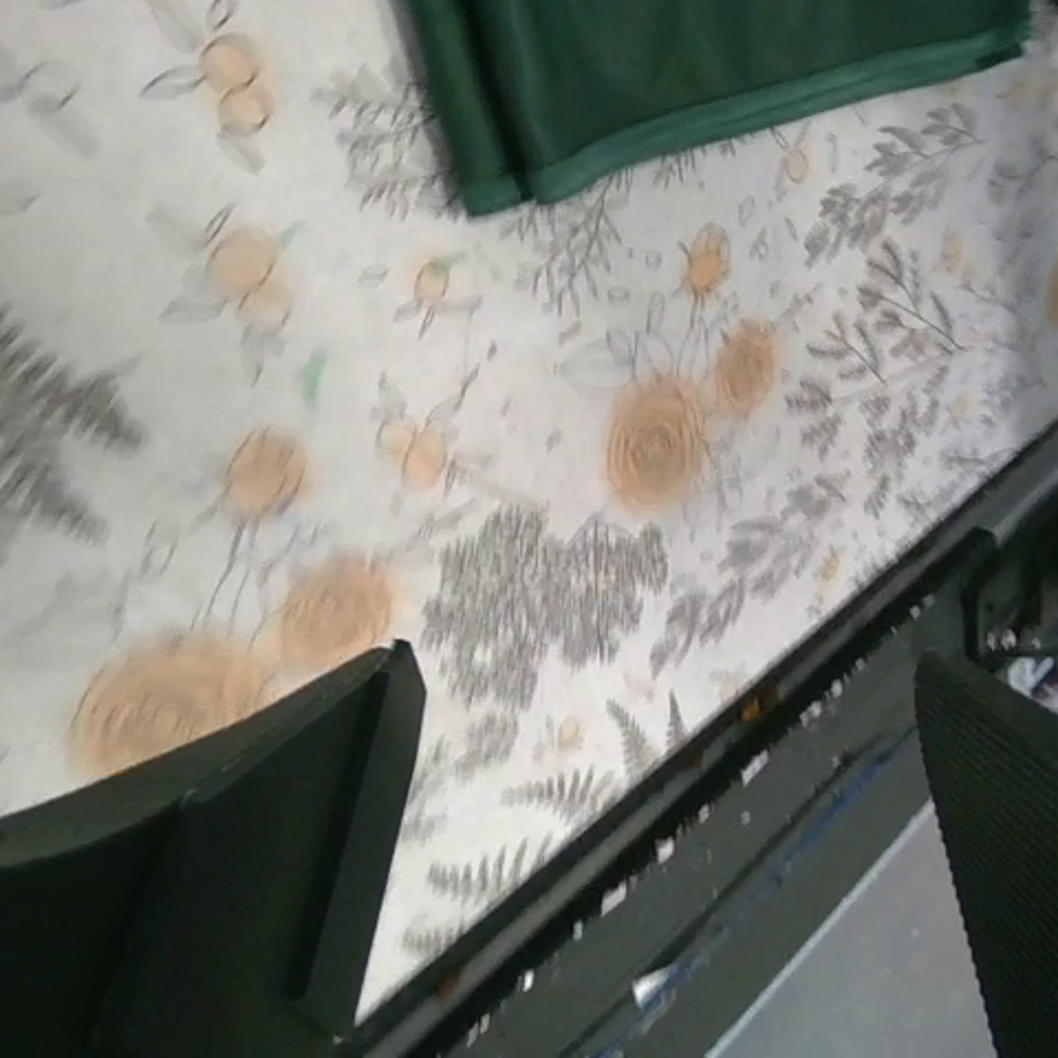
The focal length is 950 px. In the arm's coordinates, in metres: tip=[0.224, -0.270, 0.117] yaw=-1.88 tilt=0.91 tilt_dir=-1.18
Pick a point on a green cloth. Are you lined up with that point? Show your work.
Green cloth: pixel (576, 87)
Spot straight below the gripper: (347, 511)
Gap right in the image: about 0.063 m
Gap up in the image: about 0.093 m
Image right, in the arm's axes = (cos(yaw), sin(yaw)) = (cos(-1.88), sin(-1.88)) = (-0.304, -0.953)
Image up, in the arm's axes = (-sin(yaw), cos(yaw)) = (0.953, -0.304)
Move = gap right * image right + gap up * image up = 0.063 * (-0.304, -0.953) + 0.093 * (0.953, -0.304) = (0.069, -0.088) m
New position = tip + move = (0.224, -0.270) + (0.069, -0.088) = (0.293, -0.358) m
Distance to move = sqrt(0.069^2 + (-0.088)^2) = 0.112 m
Lined up (within 0.02 m)? 0.112 >= 0.02, so no
